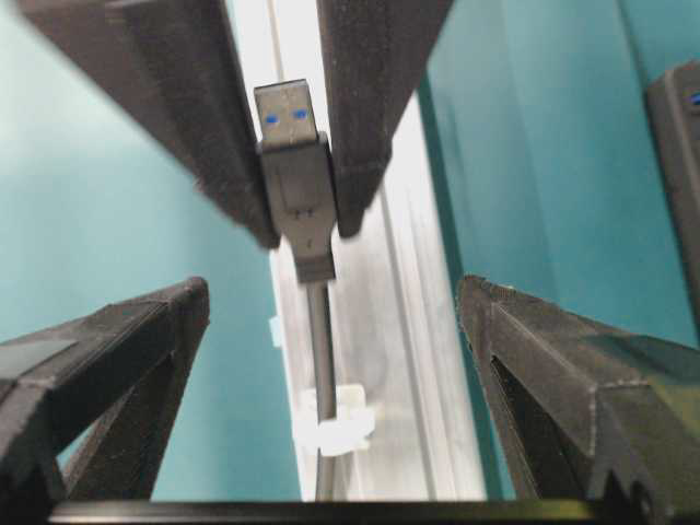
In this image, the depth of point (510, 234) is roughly 0.27 metres.
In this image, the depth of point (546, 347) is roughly 0.10 metres.
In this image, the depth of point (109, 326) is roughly 0.11 metres.
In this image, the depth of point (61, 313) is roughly 0.26 metres.
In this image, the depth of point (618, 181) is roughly 0.28 metres.
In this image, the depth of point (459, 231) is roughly 0.27 metres.
